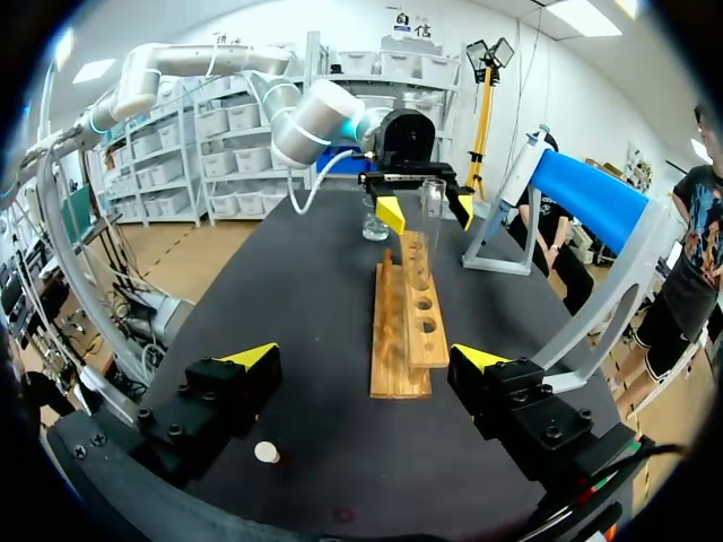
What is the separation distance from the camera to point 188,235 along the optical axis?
6.574 ft

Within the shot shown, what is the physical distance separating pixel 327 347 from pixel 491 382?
0.256 metres

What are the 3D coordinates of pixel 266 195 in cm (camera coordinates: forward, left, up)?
(196.5, 90.6, 61.6)

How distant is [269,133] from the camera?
2.060 metres

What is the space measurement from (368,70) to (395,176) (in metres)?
1.837

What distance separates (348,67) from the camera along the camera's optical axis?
1.414 m

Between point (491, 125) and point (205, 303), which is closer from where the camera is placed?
point (205, 303)

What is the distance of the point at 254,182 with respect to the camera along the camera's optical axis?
7.061 ft

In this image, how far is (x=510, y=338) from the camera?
0.303 m

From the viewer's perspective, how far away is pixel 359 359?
280 mm

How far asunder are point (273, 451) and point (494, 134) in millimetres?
2713

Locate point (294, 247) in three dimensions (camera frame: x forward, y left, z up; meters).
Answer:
(0.485, 0.151, 0.034)

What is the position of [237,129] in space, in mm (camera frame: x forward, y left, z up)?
(1654, 1145, 1201)

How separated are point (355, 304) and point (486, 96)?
6.269ft

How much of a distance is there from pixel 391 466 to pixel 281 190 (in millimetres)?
2249

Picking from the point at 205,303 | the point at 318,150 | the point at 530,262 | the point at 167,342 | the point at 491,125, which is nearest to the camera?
the point at 205,303

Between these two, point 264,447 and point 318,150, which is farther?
point 318,150

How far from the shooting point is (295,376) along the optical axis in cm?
25.3

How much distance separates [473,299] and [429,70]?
185.4cm

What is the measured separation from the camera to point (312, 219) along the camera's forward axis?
1.960ft

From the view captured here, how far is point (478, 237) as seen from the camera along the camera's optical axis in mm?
423

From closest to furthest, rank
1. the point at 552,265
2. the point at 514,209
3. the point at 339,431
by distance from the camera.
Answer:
the point at 339,431 < the point at 552,265 < the point at 514,209

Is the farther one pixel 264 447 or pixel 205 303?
pixel 205 303
